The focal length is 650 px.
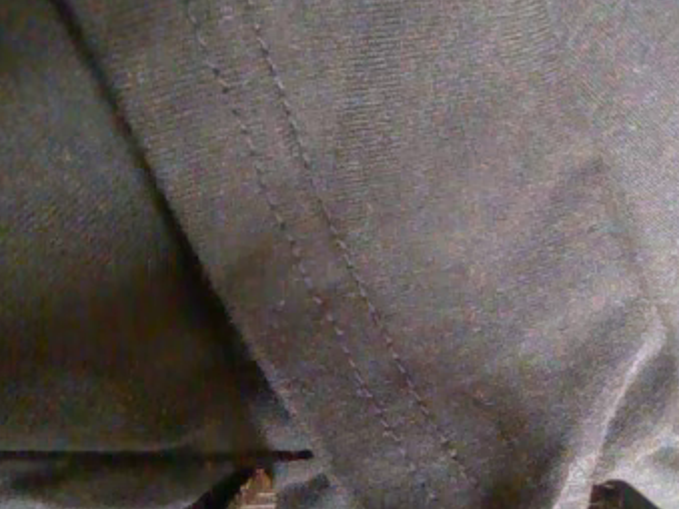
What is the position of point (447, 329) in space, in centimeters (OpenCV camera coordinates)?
(1.8, 1.2, 10.4)

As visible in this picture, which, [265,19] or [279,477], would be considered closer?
[265,19]

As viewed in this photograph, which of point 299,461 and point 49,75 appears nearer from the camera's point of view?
point 49,75

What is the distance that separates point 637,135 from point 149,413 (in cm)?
9.5

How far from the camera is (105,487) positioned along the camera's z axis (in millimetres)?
95

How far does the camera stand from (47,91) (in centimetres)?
8.4

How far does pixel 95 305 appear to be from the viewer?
9.1 cm

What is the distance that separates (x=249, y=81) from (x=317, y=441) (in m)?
0.053

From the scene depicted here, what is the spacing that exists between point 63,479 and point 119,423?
0.034ft

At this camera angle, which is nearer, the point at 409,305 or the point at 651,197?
the point at 409,305

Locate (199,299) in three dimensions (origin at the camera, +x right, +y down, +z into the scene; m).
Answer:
(-0.019, 0.007, 0.097)

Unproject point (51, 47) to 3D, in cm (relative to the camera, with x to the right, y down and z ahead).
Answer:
(-3.3, -2.4, 8.3)

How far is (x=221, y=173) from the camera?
0.291 feet

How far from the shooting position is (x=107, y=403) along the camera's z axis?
93 millimetres

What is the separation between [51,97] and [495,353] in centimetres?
7.4

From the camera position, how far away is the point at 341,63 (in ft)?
0.297

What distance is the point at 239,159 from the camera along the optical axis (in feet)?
0.290

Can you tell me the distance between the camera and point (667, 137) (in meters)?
0.116

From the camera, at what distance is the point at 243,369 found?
0.100m

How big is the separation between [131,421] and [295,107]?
0.161ft

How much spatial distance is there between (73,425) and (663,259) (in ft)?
0.371
